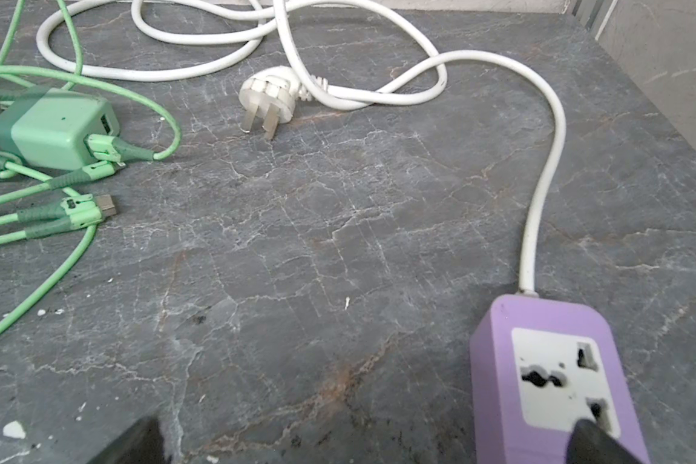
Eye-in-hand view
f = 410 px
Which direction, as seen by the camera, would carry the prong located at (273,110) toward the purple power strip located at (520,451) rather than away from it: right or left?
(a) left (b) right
b

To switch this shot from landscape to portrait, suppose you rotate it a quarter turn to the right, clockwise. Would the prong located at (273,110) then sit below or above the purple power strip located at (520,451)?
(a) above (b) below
a

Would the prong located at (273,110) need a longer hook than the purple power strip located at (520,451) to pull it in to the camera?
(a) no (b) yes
b

